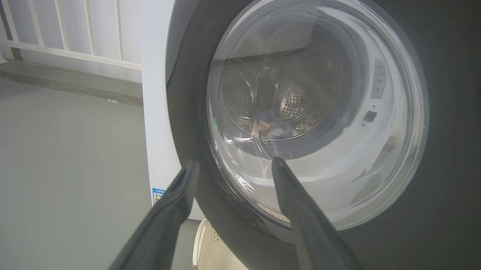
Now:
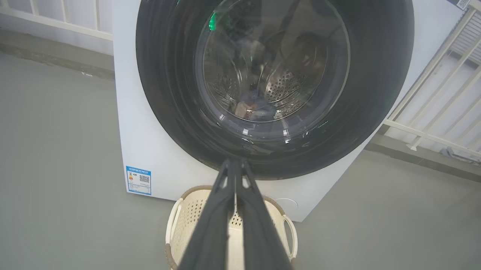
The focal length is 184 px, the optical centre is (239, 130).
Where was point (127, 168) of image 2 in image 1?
[154, 190]
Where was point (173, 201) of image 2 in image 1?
[196, 220]
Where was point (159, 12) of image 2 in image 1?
[182, 51]
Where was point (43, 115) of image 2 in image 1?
[75, 141]
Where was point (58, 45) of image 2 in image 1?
[86, 76]
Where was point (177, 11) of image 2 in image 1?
[199, 49]
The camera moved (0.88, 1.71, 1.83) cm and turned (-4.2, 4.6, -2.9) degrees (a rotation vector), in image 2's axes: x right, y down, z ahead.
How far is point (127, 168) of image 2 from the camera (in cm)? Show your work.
Same point in image 1: (154, 190)
Lens distortion: small
Without the rotation = (154, 190) rotated by (4.2, -4.6, 2.9) degrees = (135, 173)
Shift in x = 135 − 127 = 8 px, too small to triangulate
Depth ≈ 49.1 cm
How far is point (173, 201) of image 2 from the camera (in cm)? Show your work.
Same point in image 1: (196, 220)
Lens distortion: small
Without the rotation = (196, 220) rotated by (4.2, -4.6, 2.9) degrees = (178, 203)
Shift in x = 178 − 173 = 5 px, too small to triangulate
Depth ≈ 58.0 cm
